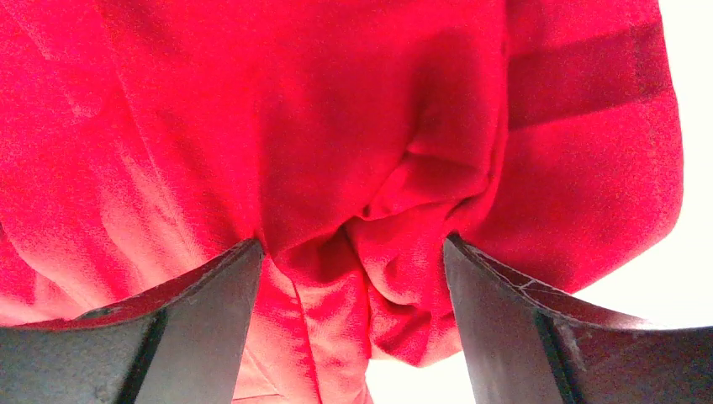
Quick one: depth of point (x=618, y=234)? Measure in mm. 128 mm
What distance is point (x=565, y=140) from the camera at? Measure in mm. 125 mm
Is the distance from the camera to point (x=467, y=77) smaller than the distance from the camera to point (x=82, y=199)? yes
